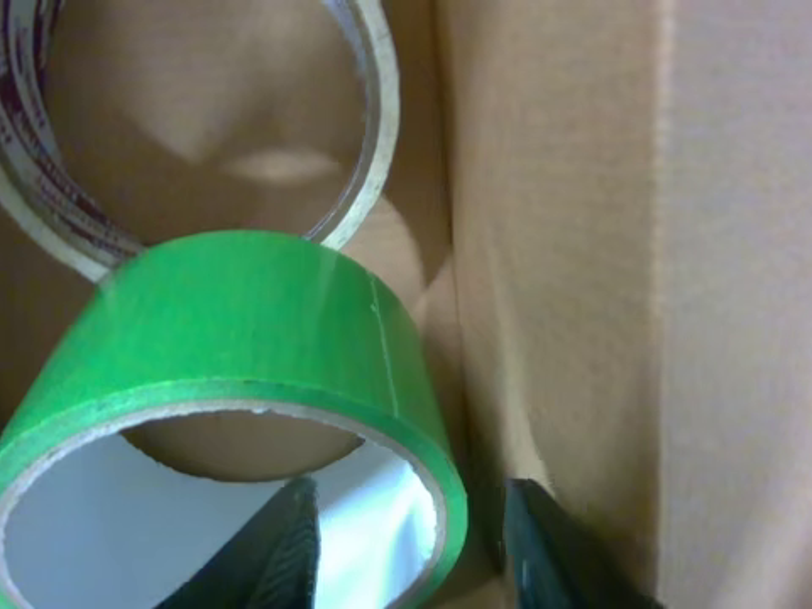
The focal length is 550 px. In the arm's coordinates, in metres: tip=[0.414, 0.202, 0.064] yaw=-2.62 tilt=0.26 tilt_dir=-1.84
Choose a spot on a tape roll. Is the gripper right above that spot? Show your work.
Tape roll: at (241, 322)
Going straight down, the gripper lands at: (411, 496)
Gap right in the image ≈ -0.028 m
Gap up in the image ≈ 0.032 m
Image right, in the arm's axes = (cos(yaw), sin(yaw)) = (cos(-2.62), sin(-2.62)) = (-0.867, -0.498)
Image up, in the arm's axes = (-sin(yaw), cos(yaw)) = (0.498, -0.867)
Move = gap right · image right + gap up · image up = -0.028 · (-0.867, -0.498) + 0.032 · (0.498, -0.867) = (0.040, -0.014) m
Target = tip + move = (0.414, 0.202) + (0.040, -0.014) = (0.454, 0.188) m
Length of the move = √(0.040² + (-0.014)²) = 0.042 m
Lined up (within 0.02 m)? 0.042 ≥ 0.02, so no
